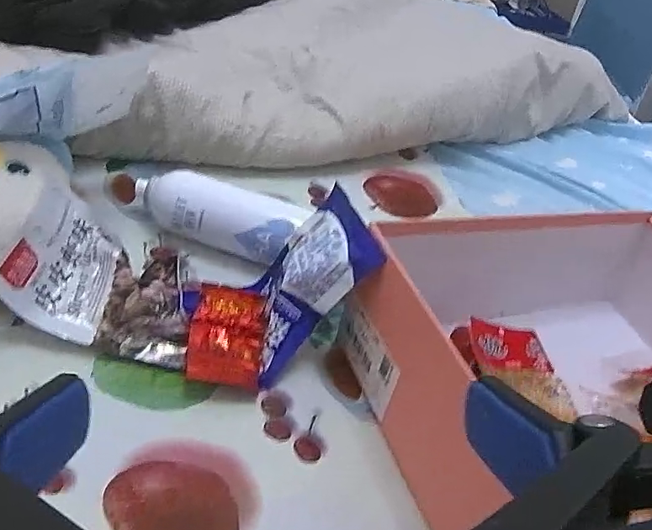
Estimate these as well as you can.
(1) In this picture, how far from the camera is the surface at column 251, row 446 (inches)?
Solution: The z-distance from the camera to the surface at column 251, row 446 is 16.3 inches.
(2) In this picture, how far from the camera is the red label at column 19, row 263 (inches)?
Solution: The z-distance from the camera to the red label at column 19, row 263 is 16.4 inches.
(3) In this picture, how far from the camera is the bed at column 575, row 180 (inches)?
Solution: The z-distance from the camera to the bed at column 575, row 180 is 31.5 inches.
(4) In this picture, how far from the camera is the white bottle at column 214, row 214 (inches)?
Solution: The z-distance from the camera to the white bottle at column 214, row 214 is 21.0 inches.
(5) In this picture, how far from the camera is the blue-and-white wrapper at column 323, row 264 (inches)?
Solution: The z-distance from the camera to the blue-and-white wrapper at column 323, row 264 is 17.8 inches.
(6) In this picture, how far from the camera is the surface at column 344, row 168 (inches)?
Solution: The z-distance from the camera to the surface at column 344, row 168 is 28.2 inches.
